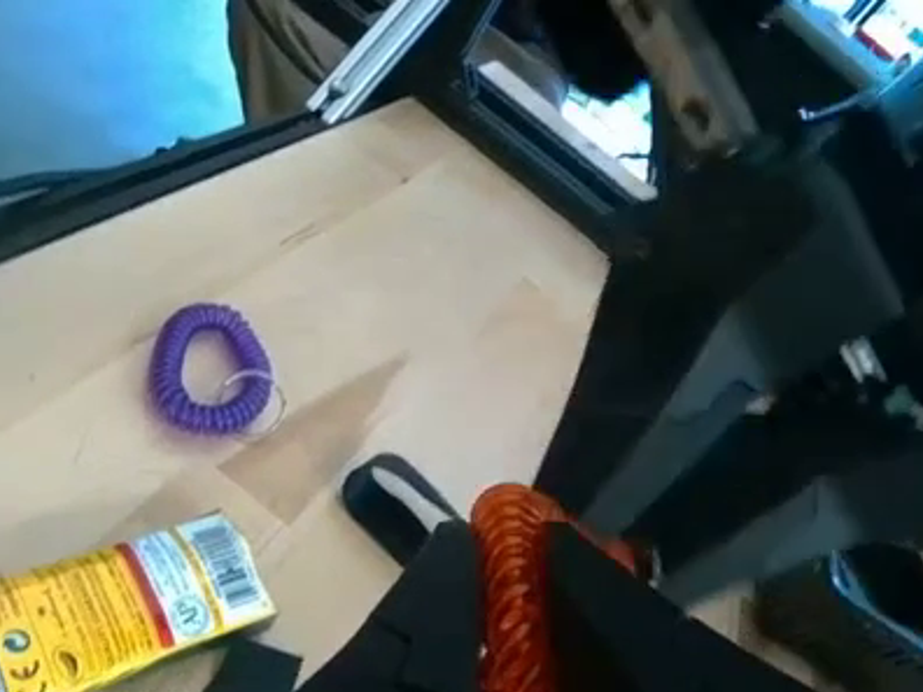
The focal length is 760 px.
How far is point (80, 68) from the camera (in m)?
1.717
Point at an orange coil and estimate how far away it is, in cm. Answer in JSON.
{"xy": [513, 511], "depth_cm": 10.5}
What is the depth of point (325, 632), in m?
0.233
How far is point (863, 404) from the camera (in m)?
0.147
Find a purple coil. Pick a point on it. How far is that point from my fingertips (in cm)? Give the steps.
Where the fingertips would meet: at (518, 547), depth ≈ 10.9 cm
Purple coil: at (203, 418), depth ≈ 25.0 cm
Forward = object depth − fingertip depth = 25.0 − 10.9 = 14.1 cm
Right of the fingertips ≈ -9.0 cm
Down from the fingertips ≈ -1.9 cm
Distance = √(forward² + right² + down²) = √(14.1² + (-9.0)² + (-1.9)²) = 16.8 cm
